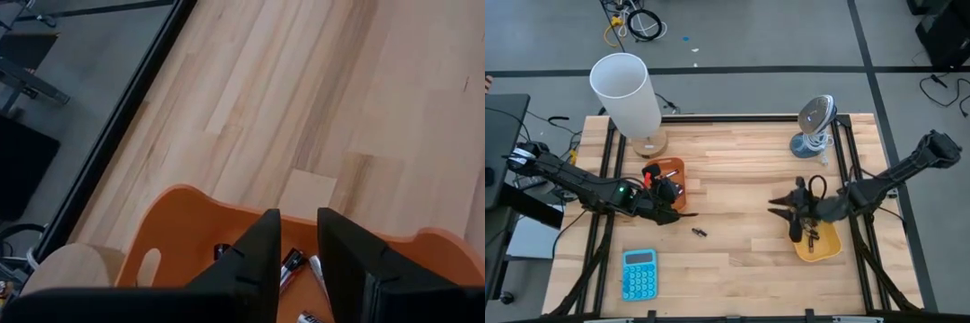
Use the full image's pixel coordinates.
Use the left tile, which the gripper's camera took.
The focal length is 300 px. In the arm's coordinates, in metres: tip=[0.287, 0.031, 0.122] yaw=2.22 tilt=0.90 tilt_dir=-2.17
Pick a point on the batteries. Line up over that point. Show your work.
Batteries: at (294, 265)
Where the gripper would land: (349, 275)
Error right in the image ≈ -0.038 m
Error up in the image ≈ 0.008 m
Image right, in the arm's axes = (cos(yaw), sin(yaw)) = (cos(2.22), sin(2.22)) = (-0.605, 0.797)
Image up, in the arm's axes = (-sin(yaw), cos(yaw)) = (-0.797, -0.605)
Move = error right × image right + error up × image up = -0.038 × (-0.605, 0.797) + 0.008 × (-0.797, -0.605) = (0.017, -0.035) m
Goal = tip + move = (0.287, 0.031) + (0.017, -0.035) = (0.304, -0.004) m
Length of the move = √(0.017² + (-0.035)²) = 0.039 m
Lined up to begin with (within 0.02 m)? 0.039 ≥ 0.02, so no
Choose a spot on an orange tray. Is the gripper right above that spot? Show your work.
Orange tray: at (182, 224)
Where the gripper would land: (349, 275)
Error right in the image ≈ -0.111 m
Error up in the image ≈ 0.037 m
Image right, in the arm's axes = (cos(yaw), sin(yaw)) = (cos(2.22), sin(2.22)) = (-0.605, 0.797)
Image up, in the arm's axes = (-sin(yaw), cos(yaw)) = (-0.797, -0.605)
Move = error right × image right + error up × image up = -0.111 × (-0.605, 0.797) + 0.037 × (-0.797, -0.605) = (0.038, -0.111) m
Goal = tip + move = (0.287, 0.031) + (0.038, -0.111) = (0.325, -0.080) m
Length of the move = √(0.038² + (-0.111)²) = 0.117 m
Lined up (within 0.02 m)? 0.117 ≥ 0.02, so no
